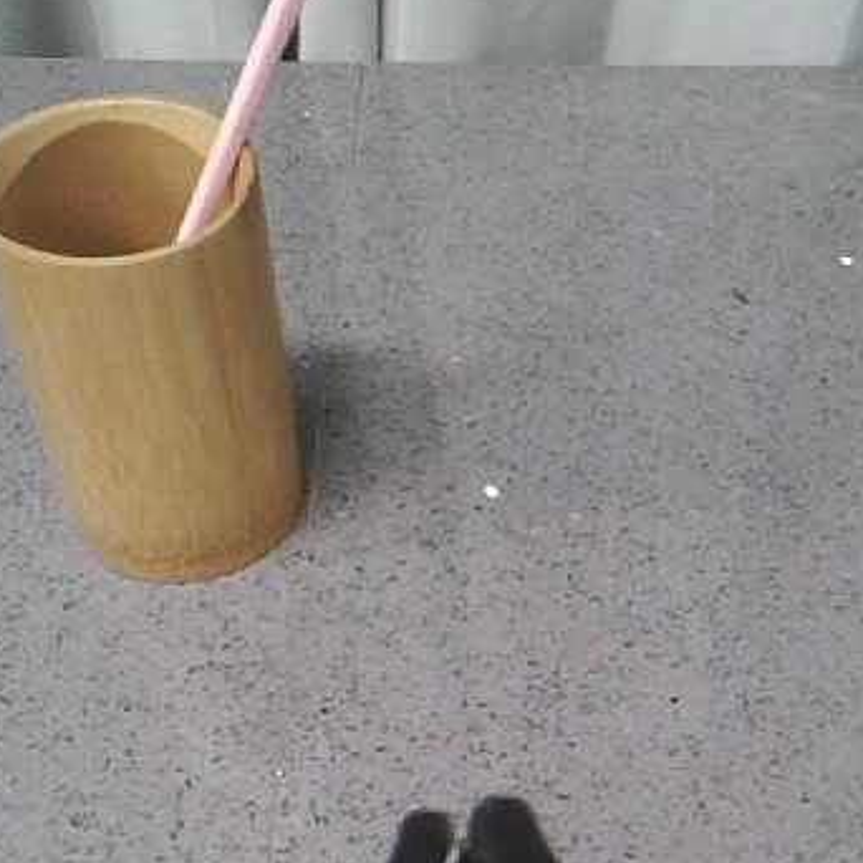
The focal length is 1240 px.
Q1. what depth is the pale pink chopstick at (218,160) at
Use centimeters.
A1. About 33.7 cm

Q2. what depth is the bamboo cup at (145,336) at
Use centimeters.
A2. About 32.6 cm

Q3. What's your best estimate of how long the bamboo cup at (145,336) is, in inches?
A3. About 5.7 in

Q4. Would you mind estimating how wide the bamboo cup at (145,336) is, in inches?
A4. About 2.8 in

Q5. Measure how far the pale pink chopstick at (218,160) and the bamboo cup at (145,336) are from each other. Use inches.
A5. About 2.1 in

